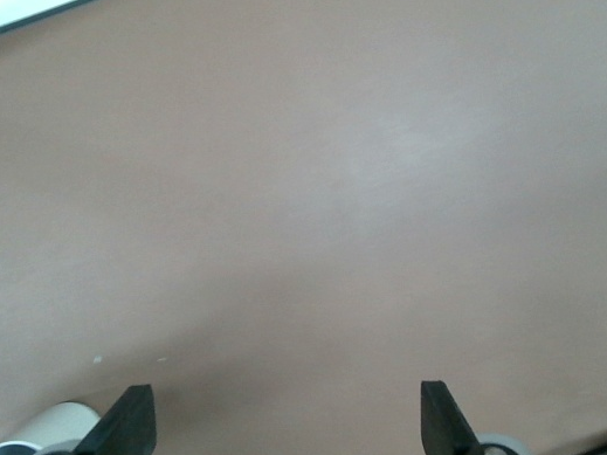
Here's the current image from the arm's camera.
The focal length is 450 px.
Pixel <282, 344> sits fifty centimetres from the camera.
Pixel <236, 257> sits fifty centimetres from the camera.
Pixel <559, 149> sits forty-nine centimetres from the camera.
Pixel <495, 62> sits forty-nine centimetres from the camera.
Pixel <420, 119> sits forty-nine centimetres from the camera.
